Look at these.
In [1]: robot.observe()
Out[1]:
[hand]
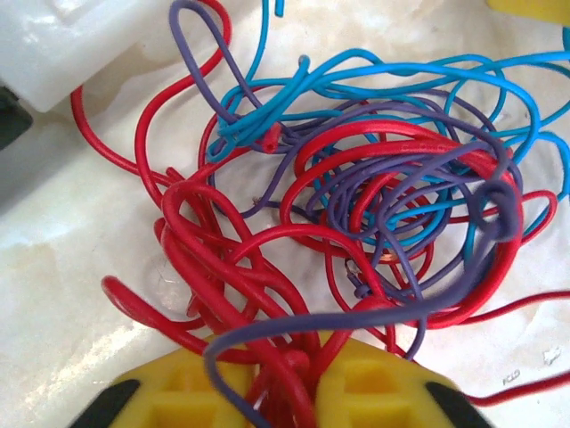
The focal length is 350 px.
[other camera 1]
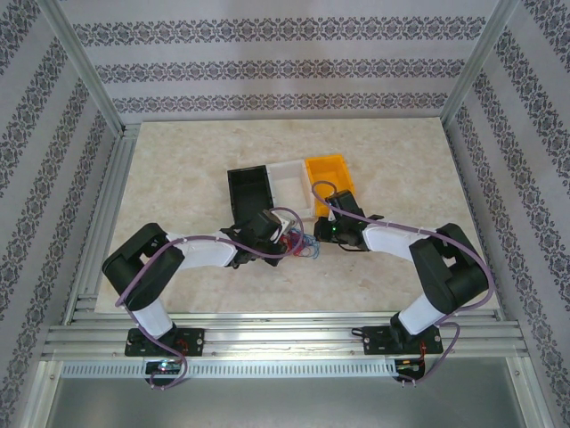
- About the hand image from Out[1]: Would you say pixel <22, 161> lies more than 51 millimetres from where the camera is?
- yes
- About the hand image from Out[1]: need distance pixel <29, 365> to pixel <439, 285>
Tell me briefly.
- approx 116 millimetres
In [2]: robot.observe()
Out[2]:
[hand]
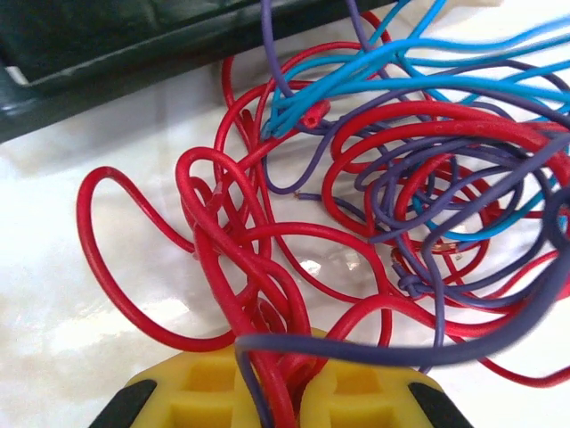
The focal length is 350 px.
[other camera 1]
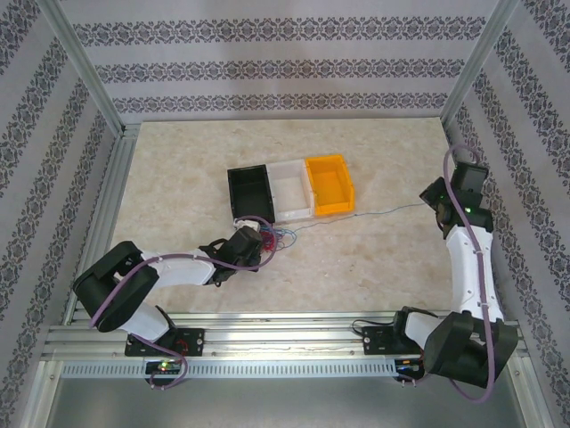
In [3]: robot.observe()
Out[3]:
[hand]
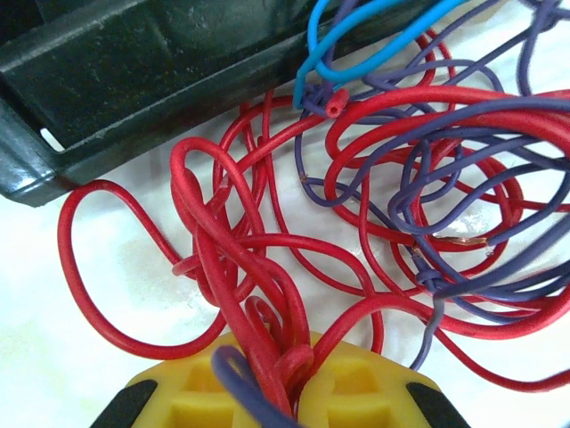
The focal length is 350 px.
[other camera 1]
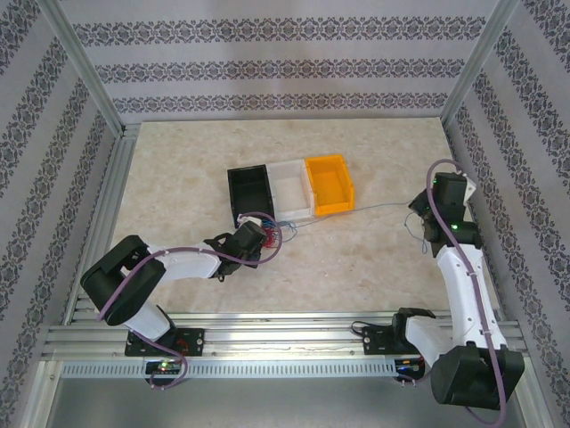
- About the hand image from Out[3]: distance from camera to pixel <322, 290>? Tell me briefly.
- Looks like 125 millimetres.
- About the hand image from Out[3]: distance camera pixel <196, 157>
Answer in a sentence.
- I'd say 122 millimetres.
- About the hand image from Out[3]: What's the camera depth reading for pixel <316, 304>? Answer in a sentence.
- It's roughly 124 millimetres from the lens.
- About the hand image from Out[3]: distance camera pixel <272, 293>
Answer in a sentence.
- It's roughly 74 millimetres from the lens.
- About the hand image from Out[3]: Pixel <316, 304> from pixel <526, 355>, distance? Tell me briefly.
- Just about 78 millimetres.
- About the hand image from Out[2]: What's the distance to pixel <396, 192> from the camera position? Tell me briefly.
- Close to 93 millimetres.
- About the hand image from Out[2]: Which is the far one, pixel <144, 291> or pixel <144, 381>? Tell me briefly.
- Pixel <144, 291>.
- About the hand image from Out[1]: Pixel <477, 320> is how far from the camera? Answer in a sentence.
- It's about 108 millimetres away.
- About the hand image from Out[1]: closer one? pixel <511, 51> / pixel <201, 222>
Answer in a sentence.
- Pixel <201, 222> is in front.
